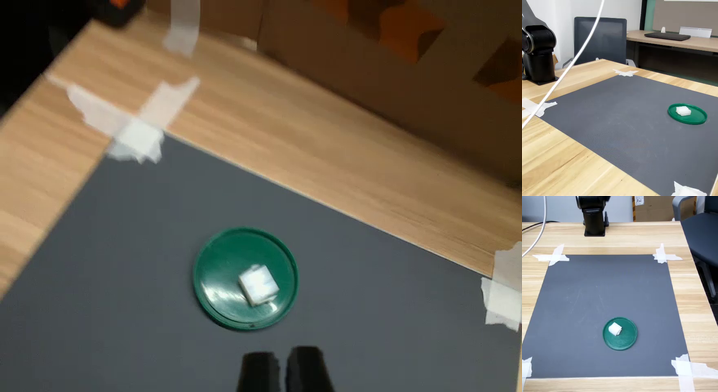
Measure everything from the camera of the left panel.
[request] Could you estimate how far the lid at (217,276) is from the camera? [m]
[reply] 0.411
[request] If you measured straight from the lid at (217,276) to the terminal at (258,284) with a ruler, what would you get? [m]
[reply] 0.035
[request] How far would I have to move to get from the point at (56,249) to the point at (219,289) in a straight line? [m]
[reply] 0.136
